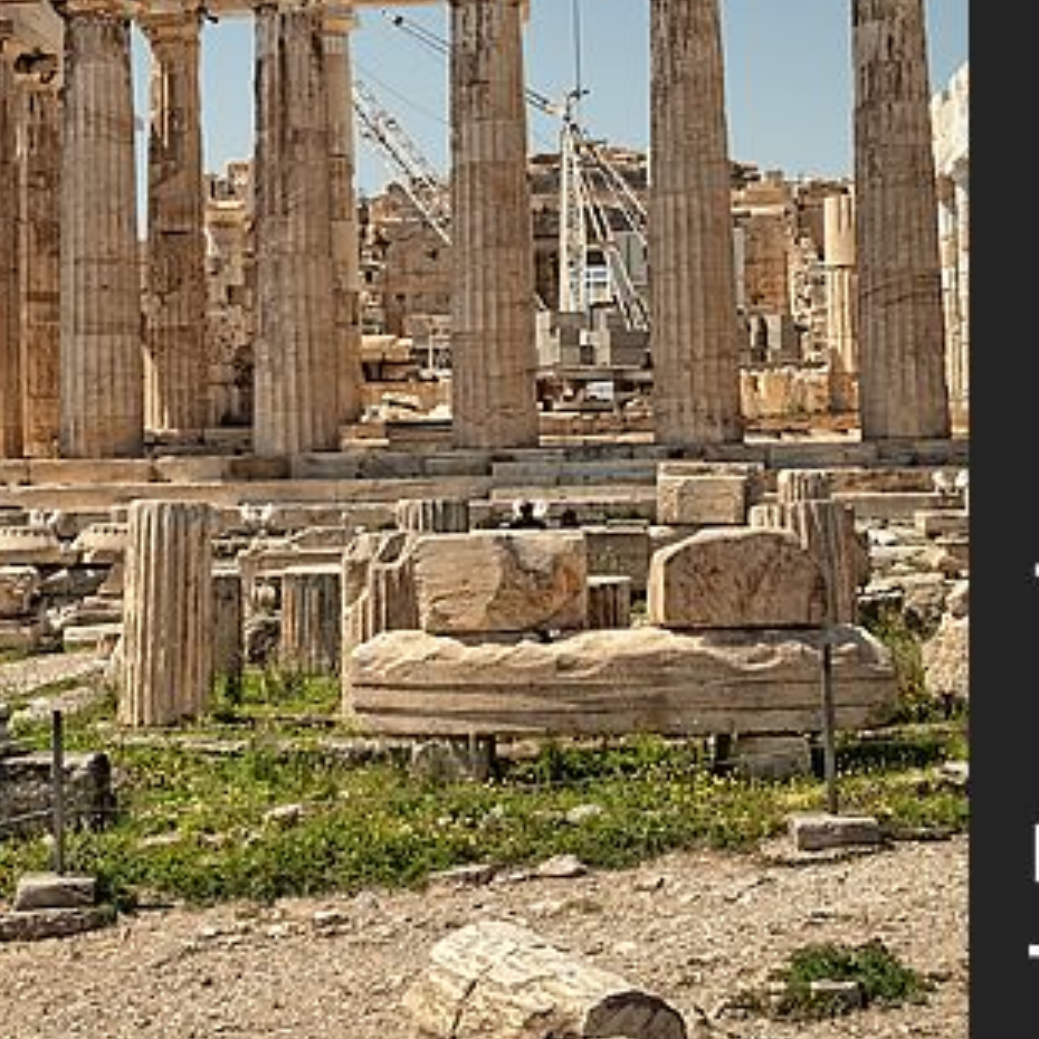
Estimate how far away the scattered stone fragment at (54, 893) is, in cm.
1013.3
